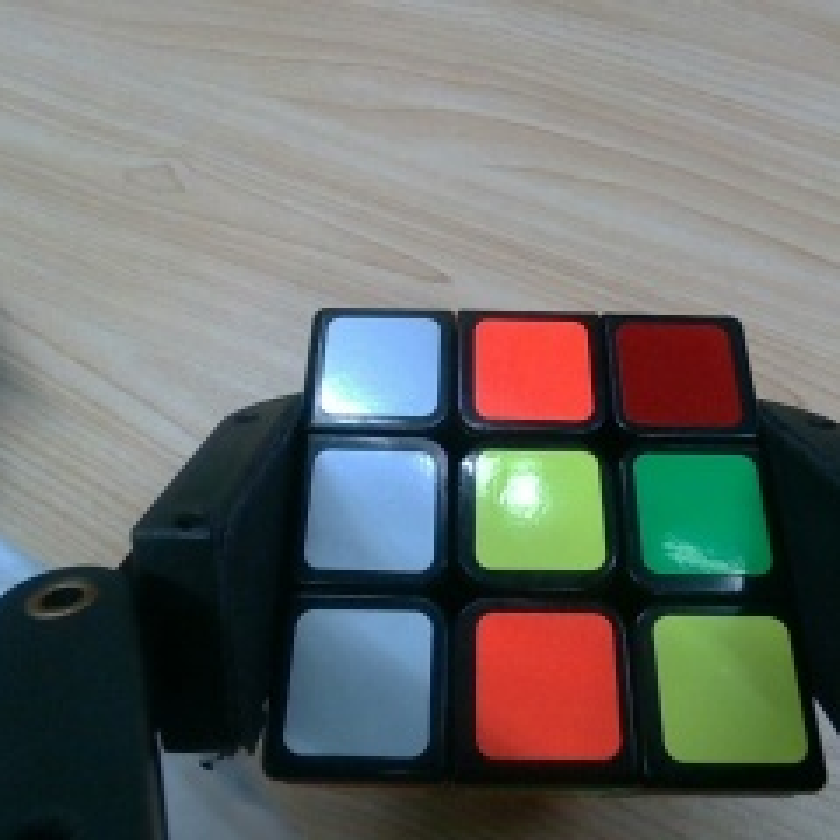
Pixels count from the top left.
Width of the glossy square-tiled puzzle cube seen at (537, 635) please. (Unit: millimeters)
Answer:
56 millimeters
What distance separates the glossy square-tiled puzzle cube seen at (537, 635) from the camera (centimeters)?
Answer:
8.3 centimeters
